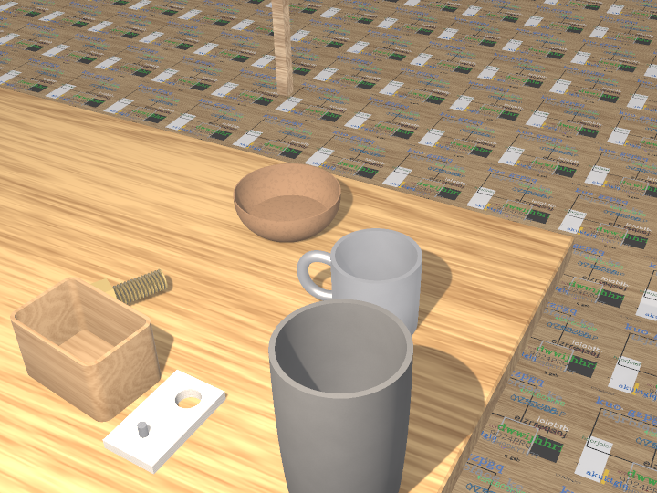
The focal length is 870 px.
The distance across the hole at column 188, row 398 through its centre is 21 millimeters.
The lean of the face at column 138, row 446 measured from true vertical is 90°.
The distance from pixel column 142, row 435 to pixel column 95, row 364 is 63 millimeters.
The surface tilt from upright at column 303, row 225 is 6°.
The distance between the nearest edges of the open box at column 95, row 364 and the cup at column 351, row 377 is 132 millimeters.
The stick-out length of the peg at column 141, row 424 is 10 millimeters.
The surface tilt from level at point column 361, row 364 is 88°.
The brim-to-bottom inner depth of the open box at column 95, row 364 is 56 millimeters.
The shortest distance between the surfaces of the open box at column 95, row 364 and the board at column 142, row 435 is 11 millimeters.
